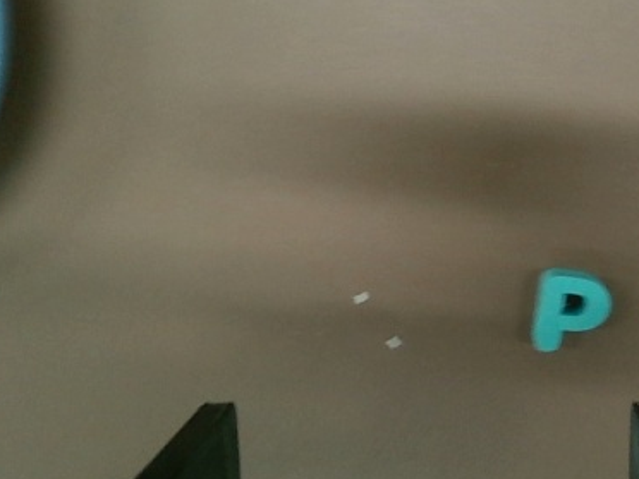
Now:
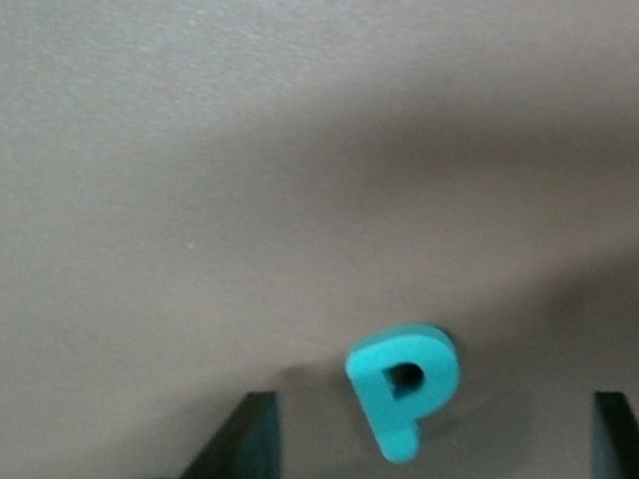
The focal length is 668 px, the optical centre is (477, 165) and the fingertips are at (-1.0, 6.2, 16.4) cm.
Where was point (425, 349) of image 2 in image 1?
[594, 291]
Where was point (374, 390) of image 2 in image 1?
[550, 303]
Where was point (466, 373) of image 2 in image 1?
[609, 317]
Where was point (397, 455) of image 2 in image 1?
[542, 347]
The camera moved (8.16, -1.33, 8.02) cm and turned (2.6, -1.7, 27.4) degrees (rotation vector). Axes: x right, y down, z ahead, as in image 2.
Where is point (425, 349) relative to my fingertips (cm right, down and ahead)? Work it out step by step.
In image 1: (594, 291)
Lens distortion: small
Without the rotation = (594, 291) rotated by (-2.6, 1.7, -27.4) degrees = (668, 249)
Disparity in x = 668 - 425 = 243 px
Pixels from centre = 668 - 477 = 191 px
Depth = (focal length * move right - pixels from centre * move ahead) / disparity = (668 * 8.16 - 191 * 8.02) / 243 = (5450.88 - 1531.82) / 243 = 3919.06 / 243 = 16.1 cm
Right of the camera = (x - centre x) * depth / focal length = (425 - 477) * 16.1 / 668 = -1.3 cm
Down from the camera = (y - centre y) * depth / focal length = (349 - 165) * 16.1 / 668 = 4.4 cm
From the fingertips = (right, down, depth) - fingertips = (-1.3, 4.4, 16.1) - (-1.0, 6.2, 16.4) = (-0.3, -1.8, -0.3) cm
If I closed now, would that point be between the fingertips? maybe
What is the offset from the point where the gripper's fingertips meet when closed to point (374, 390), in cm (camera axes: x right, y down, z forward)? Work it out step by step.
In image 1: (550, 303)
Lens distortion: small
Without the rotation = (550, 303) rotated by (-2.6, 1.7, -27.4) degrees = (634, 280)
Disparity in x = 634 - 374 = 260 px
Pixels from centre = 634 - 477 = 157 px
Depth = (focal length * move right - pixels from centre * move ahead) / disparity = (668 * 8.16 - 157 * 8.02) / 260 = (5450.88 - 1259.14) / 260 = 4191.74 / 260 = 16.1 cm
Right of the camera = (x - centre x) * depth / focal length = (374 - 477) * 16.1 / 668 = -2.5 cm
Down from the camera = (y - centre y) * depth / focal length = (390 - 165) * 16.1 / 668 = 5.4 cm
From the fingertips = (right, down, depth) - fingertips = (-2.5, 5.4, 16.1) - (-1.0, 6.2, 16.4) = (-1.5, -0.8, -0.3) cm
If I closed now, would that point be between the fingertips? yes
